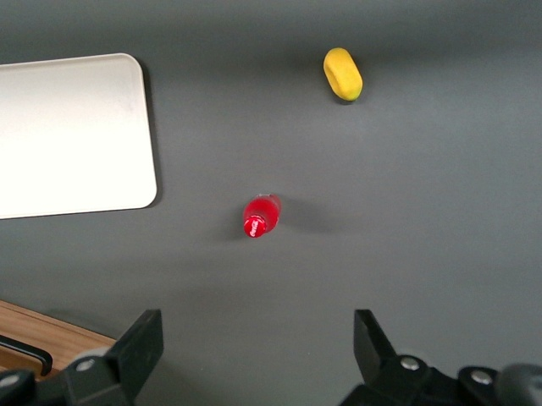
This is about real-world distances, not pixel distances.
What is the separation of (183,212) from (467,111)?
53.5 centimetres

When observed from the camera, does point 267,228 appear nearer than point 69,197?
Yes

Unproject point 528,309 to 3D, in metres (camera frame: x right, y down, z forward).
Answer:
(0.476, 0.201, 0.608)

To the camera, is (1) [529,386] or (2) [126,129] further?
(2) [126,129]

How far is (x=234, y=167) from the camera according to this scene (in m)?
0.59

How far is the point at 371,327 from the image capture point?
0.393ft

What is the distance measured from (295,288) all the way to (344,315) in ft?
0.35

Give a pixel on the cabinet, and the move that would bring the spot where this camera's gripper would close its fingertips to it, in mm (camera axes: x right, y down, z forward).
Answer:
(42,335), offset (-411, 186, 430)

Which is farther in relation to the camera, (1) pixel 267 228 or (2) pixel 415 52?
(2) pixel 415 52

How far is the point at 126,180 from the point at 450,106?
591 millimetres

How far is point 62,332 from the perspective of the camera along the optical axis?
609 mm

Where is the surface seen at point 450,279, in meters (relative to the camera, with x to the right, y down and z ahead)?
(0.326, 0.142, 0.603)

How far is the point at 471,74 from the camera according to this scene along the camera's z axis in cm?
55.4

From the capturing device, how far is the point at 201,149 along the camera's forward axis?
585mm

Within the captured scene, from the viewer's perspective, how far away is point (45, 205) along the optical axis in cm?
60.3

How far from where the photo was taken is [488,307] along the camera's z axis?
608mm

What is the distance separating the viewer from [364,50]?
0.56 m

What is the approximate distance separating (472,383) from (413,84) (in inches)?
22.39
